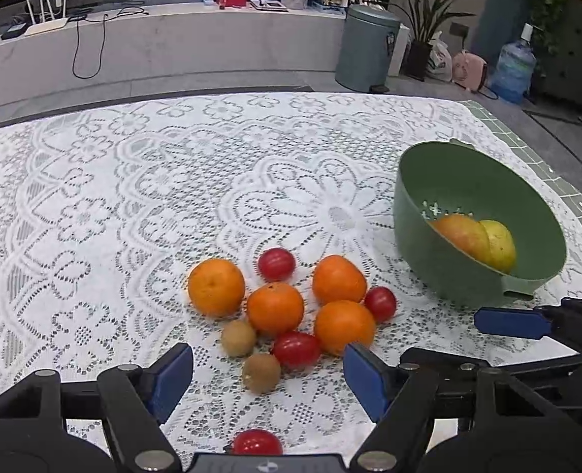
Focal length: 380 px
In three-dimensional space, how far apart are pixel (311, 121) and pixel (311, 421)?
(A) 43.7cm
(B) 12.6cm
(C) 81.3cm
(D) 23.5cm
A

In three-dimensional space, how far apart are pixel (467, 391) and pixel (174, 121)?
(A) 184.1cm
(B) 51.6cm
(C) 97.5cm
B

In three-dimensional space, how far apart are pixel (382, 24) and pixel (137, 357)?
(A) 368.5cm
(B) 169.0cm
B

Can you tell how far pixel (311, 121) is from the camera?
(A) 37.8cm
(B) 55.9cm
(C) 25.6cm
B

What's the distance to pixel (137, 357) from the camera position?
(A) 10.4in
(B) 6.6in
A

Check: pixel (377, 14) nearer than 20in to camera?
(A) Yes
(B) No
B

